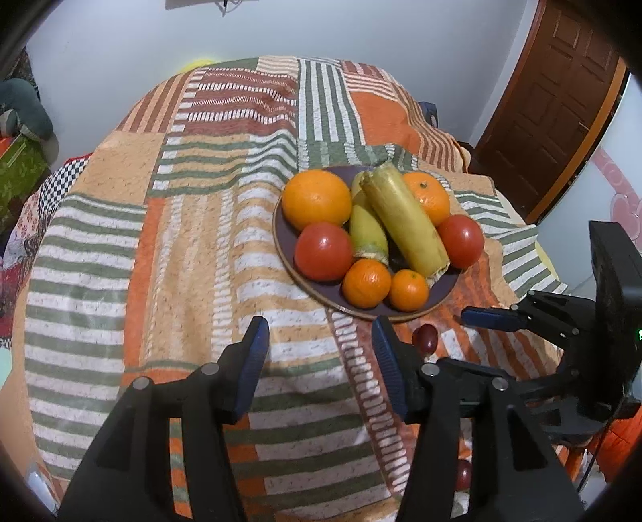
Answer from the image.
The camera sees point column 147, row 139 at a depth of 0.244 metres.
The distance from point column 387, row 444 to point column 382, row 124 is 0.434 metres.
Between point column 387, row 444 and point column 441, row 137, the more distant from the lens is point column 441, row 137.
